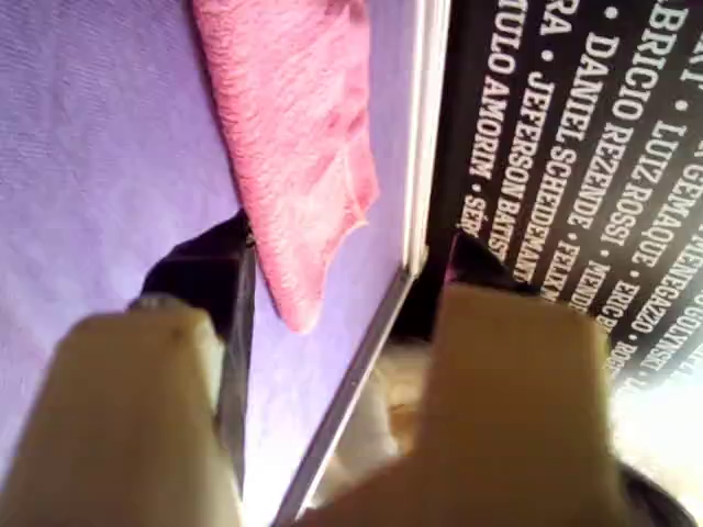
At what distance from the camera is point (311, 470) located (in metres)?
0.691

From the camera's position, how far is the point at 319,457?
0.698 metres
